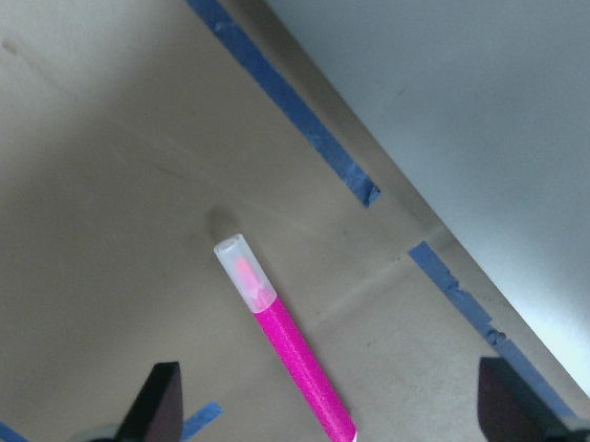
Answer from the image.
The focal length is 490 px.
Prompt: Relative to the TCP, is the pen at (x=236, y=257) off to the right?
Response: No

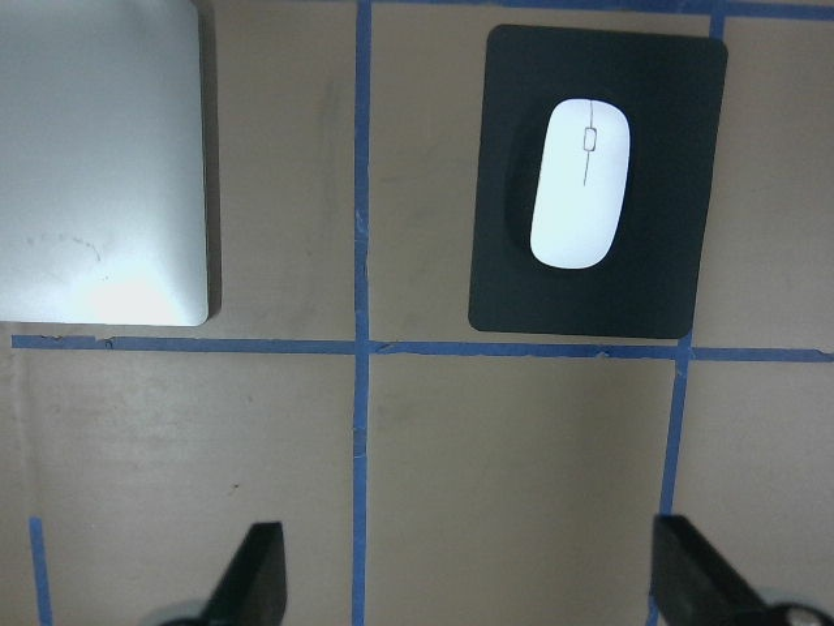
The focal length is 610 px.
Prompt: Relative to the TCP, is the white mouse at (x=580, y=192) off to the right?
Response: Yes

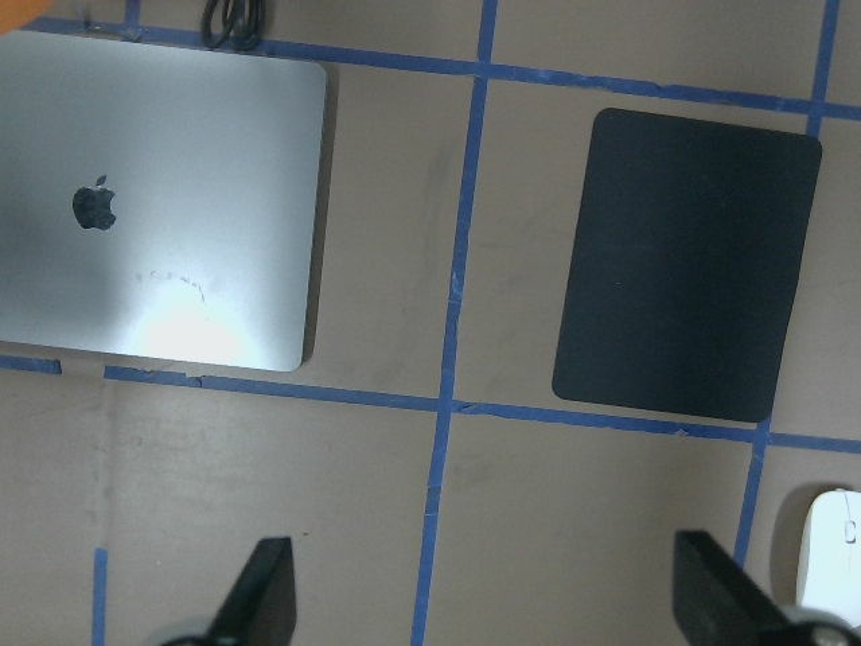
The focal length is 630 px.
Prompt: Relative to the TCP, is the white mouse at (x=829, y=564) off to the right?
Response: Yes

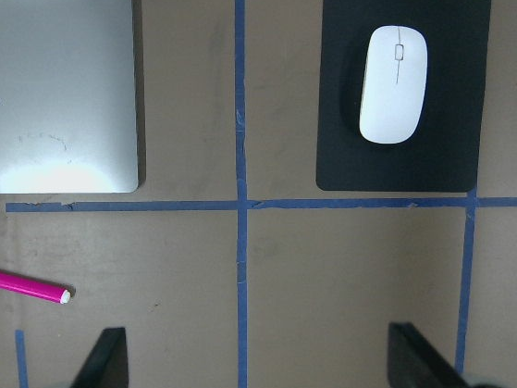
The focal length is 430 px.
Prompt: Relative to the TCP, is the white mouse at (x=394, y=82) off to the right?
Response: Yes

